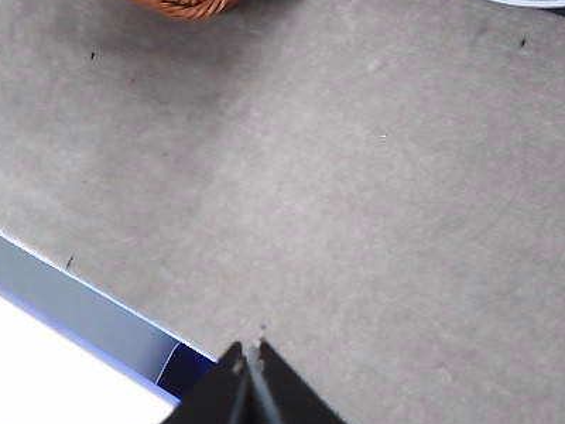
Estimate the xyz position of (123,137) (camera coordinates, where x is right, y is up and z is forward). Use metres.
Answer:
(-0.115, 0.054, 0.457)

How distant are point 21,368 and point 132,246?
0.118 m

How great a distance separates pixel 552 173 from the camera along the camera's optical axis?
1.200 feet

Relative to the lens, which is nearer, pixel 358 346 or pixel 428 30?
pixel 358 346

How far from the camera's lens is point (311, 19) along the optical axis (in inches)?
16.97

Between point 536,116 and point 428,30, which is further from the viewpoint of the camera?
point 428,30

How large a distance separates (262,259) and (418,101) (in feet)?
0.451

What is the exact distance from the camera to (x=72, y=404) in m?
0.424

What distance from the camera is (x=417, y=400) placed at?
36.1 centimetres

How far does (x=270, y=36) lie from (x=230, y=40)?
1.14 inches

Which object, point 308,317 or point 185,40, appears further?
point 185,40

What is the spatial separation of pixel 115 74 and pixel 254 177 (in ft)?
0.464

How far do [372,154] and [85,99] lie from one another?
0.222m

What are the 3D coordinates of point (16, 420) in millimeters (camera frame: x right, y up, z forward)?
(-186, -146, 434)

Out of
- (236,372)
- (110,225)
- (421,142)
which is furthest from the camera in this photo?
(110,225)

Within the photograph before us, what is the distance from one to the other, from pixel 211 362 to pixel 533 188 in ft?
0.723

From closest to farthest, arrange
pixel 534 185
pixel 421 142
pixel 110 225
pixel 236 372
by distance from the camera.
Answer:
pixel 236 372 < pixel 534 185 < pixel 421 142 < pixel 110 225

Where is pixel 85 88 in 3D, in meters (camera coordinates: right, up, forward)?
(-0.148, 0.093, 0.476)

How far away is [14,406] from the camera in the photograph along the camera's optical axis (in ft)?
1.432

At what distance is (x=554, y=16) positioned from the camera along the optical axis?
1.261 ft

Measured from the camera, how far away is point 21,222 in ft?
1.537

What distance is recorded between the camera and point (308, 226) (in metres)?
0.402

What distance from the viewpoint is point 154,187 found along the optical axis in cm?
44.1
